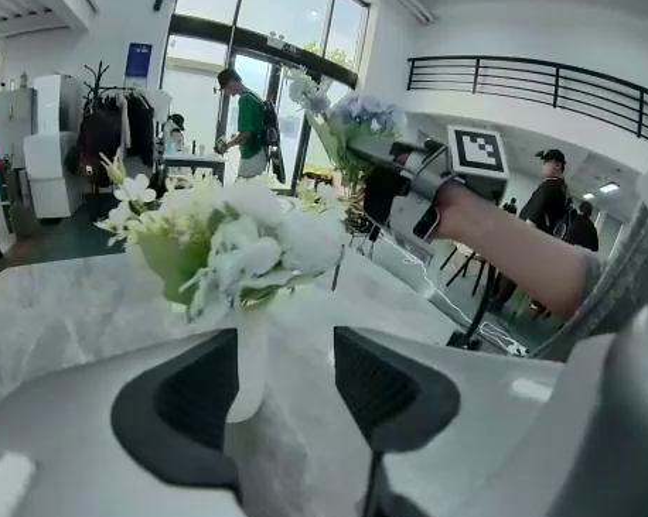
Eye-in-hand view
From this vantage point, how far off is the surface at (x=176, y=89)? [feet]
about 6.3 ft
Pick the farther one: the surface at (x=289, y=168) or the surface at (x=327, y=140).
the surface at (x=289, y=168)
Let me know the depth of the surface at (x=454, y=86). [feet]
about 10.4 ft
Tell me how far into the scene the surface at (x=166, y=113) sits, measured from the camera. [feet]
about 5.8 ft
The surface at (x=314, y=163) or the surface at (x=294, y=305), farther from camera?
the surface at (x=314, y=163)
